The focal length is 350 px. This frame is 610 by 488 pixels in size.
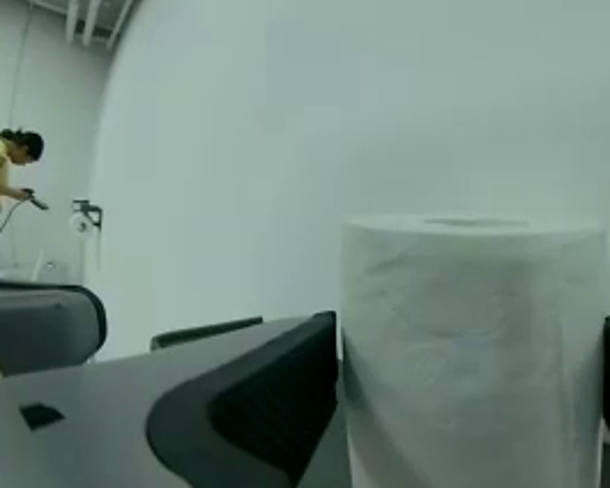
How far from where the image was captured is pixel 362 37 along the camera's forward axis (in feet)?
0.74

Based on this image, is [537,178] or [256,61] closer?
[537,178]

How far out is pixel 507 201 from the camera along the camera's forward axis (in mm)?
138

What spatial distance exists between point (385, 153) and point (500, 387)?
16.0 cm

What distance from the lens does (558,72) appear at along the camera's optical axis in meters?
0.11

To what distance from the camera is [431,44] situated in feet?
0.56

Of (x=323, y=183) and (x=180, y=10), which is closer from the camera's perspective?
(x=323, y=183)

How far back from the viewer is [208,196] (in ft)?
1.49

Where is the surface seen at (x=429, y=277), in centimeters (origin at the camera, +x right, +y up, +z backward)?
(2.5, -0.8, -7.1)

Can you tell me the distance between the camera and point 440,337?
0.240 feet

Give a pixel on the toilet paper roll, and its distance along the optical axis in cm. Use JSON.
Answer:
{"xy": [468, 394], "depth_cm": 7.4}

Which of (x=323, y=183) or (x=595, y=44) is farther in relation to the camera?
(x=323, y=183)

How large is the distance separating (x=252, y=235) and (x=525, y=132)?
0.879ft

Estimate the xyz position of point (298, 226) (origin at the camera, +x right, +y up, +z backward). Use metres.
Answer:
(-0.005, 0.013, -0.282)

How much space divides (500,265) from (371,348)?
38mm

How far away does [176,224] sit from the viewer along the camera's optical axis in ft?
1.85

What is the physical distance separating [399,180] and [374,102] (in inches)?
2.37

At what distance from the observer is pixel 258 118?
1.160ft
